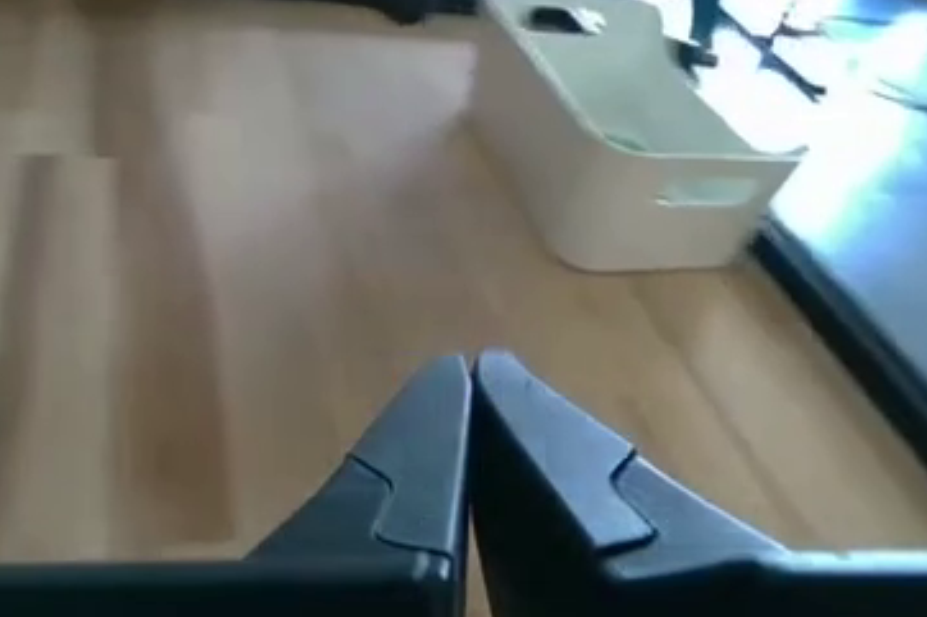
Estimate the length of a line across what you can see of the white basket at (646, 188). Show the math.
Actual span ≈ 21.0 cm
Edges: (484, 12), (734, 258)
Apparent span = √((734 − 484)² + (258 − 12)²) = 351 px
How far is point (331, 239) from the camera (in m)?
0.426
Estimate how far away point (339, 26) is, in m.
0.625
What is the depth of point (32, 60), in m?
0.497
